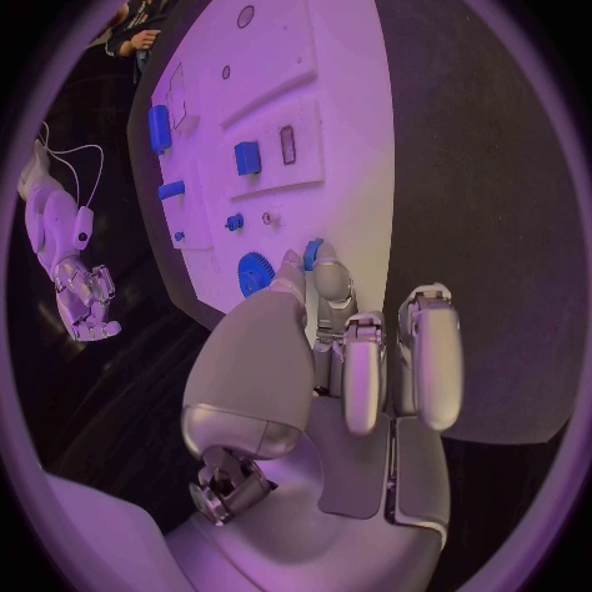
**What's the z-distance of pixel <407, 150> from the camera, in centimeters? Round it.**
Around 9 cm.

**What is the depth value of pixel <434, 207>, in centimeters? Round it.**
9 cm or so.

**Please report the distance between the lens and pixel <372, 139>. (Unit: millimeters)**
It's about 93 mm away.

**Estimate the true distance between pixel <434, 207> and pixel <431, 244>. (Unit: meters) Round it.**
It comes to 0.02 m.

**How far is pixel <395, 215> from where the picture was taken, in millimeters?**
It's about 110 mm away.

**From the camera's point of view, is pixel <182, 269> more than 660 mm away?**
Nope.

